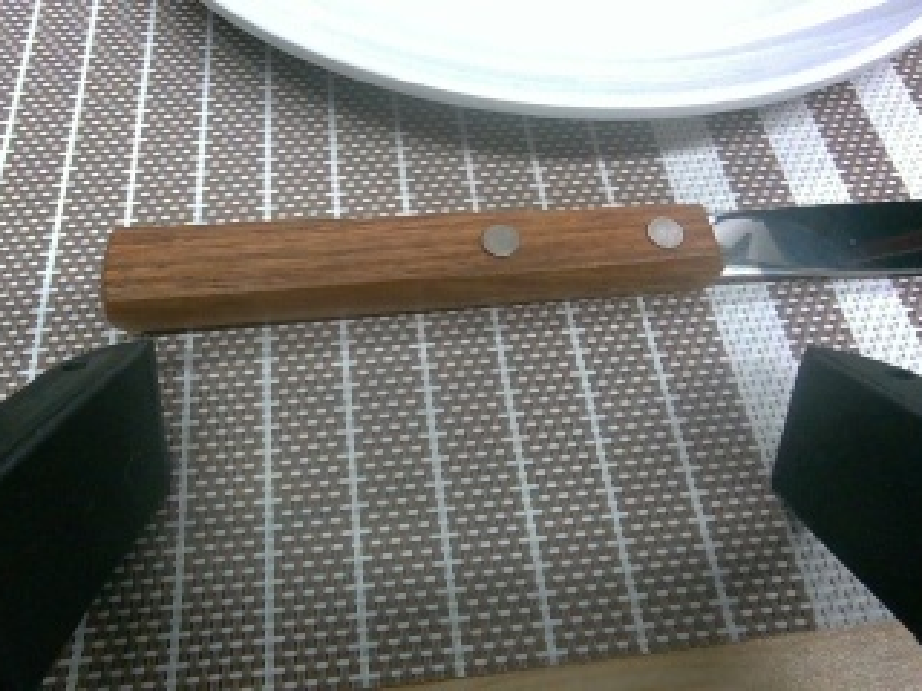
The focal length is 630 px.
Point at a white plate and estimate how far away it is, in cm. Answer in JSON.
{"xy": [566, 59], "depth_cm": 12.5}
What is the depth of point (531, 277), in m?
0.099
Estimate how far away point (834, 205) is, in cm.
11.0
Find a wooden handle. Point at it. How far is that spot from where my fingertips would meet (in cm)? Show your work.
Where the fingertips would meet: at (465, 387), depth ≈ 11.4 cm
Wooden handle: at (194, 277), depth ≈ 9.5 cm
Forward = object depth - fingertip depth = 9.5 - 11.4 = -1.9 cm
Right of the fingertips ≈ -4.3 cm
Down from the fingertips ≈ -1.8 cm
Total distance = √(forward² + right² + down²) = √((-1.9)² + (-4.3)² + (-1.8)²) = 5.0 cm
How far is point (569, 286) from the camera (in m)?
0.101
